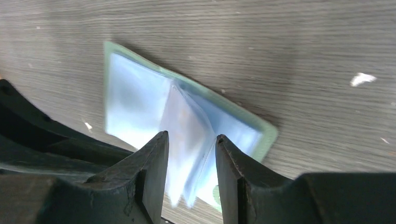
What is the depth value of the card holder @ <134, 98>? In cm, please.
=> Roughly 21.6 centimetres
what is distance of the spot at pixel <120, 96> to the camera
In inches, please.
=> Roughly 8.9 inches
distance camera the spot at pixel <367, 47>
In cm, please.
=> Roughly 11.4 centimetres
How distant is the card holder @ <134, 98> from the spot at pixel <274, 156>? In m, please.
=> Roughly 0.136 metres
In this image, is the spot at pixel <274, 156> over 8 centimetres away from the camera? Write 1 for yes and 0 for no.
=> 1
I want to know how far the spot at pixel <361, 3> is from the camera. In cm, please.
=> Roughly 10.9 centimetres
